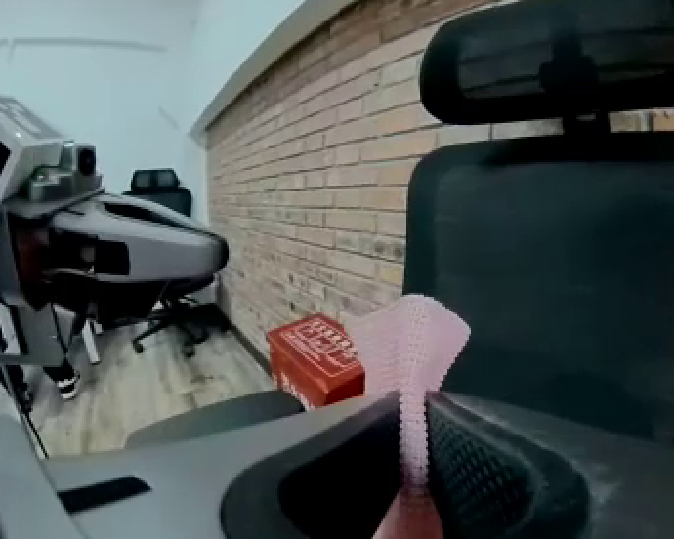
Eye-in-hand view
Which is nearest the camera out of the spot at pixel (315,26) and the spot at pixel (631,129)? The spot at pixel (631,129)
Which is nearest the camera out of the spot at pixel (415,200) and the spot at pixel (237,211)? The spot at pixel (415,200)
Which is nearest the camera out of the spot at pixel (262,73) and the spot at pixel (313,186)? The spot at pixel (313,186)
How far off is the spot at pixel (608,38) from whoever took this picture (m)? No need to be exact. About 0.16 m
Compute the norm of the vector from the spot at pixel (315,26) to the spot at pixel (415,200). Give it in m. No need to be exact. About 0.77 m
